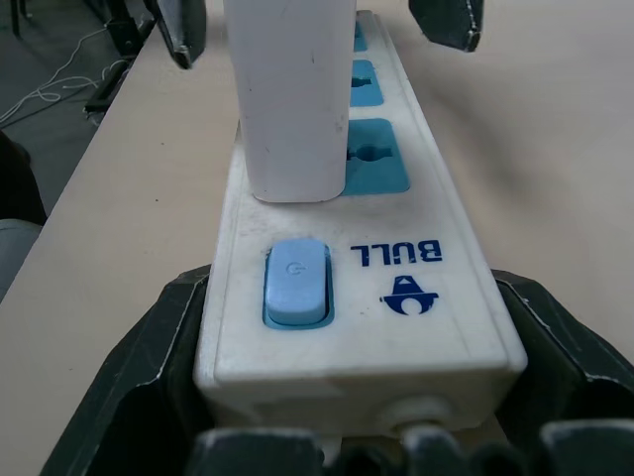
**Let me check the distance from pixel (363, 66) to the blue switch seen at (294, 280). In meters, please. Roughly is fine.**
around 0.09 meters

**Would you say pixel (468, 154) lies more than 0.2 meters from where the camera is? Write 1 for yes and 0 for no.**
0

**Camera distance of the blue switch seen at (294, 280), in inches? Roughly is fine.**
around 3 inches

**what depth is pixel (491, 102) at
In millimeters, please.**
around 182 millimeters

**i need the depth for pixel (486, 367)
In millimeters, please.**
around 61 millimeters

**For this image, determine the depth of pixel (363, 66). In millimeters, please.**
around 134 millimeters

